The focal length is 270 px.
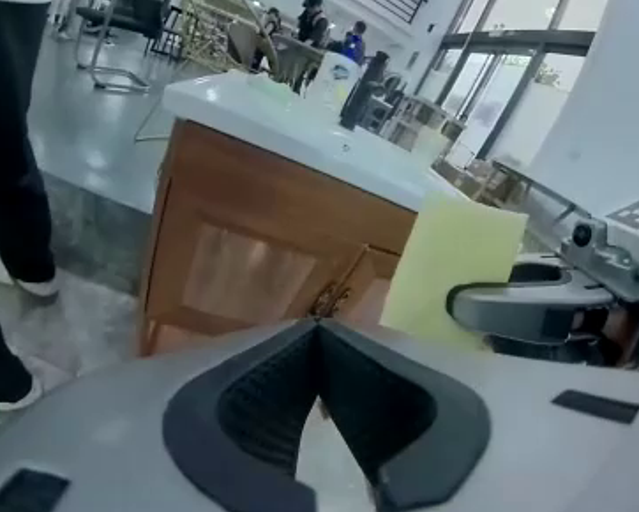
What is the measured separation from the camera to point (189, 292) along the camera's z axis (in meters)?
0.406

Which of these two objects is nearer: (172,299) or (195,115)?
(195,115)

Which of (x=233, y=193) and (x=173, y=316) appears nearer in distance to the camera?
(x=233, y=193)

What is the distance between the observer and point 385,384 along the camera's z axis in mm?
82

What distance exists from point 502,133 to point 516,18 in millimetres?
2063

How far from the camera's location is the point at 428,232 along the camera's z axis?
0.154m

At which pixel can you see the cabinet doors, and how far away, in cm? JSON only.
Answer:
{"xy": [255, 260], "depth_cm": 38.1}

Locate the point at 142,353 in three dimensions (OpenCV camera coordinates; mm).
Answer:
(-379, 231, 526)

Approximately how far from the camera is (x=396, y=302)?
0.570ft

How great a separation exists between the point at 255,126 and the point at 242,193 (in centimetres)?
8.5

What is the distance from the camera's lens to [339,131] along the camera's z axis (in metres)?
0.504

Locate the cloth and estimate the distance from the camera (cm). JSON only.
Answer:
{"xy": [458, 263], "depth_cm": 15.7}

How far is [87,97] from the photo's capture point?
965mm

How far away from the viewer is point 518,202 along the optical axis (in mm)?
2115

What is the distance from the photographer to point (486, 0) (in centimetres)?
297.2

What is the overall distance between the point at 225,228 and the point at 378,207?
203 millimetres

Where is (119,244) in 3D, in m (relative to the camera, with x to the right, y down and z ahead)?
(-0.644, -0.008, 0.748)

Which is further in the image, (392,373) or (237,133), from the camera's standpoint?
(237,133)

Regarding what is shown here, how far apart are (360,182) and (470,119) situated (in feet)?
13.778
